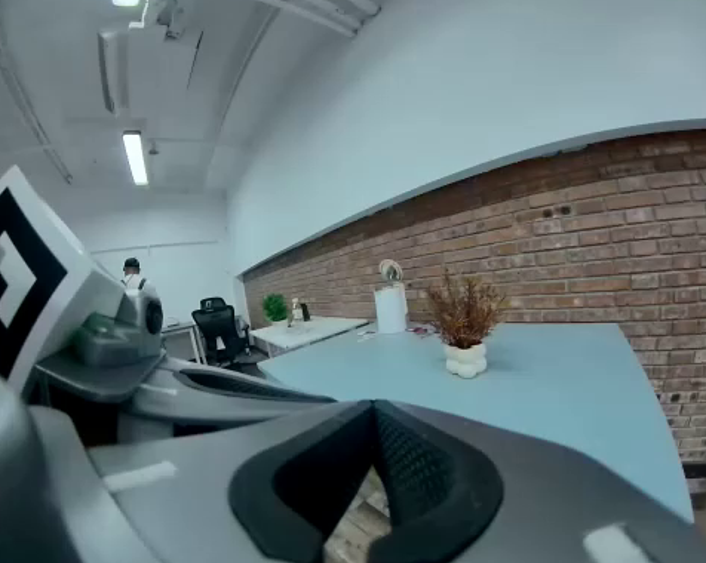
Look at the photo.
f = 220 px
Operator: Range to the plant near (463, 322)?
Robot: I'd estimate 0.47 metres.
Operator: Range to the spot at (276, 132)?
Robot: I'd estimate 1.99 metres.
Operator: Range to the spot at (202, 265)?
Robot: I'd estimate 3.44 metres.
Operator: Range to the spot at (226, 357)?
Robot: I'd estimate 2.45 metres.
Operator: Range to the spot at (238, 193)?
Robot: I'd estimate 3.10 metres.
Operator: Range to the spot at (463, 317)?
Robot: I'd estimate 0.47 metres.
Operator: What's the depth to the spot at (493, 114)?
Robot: Its depth is about 0.66 metres.
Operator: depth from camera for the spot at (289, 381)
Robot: It's about 0.66 metres away.
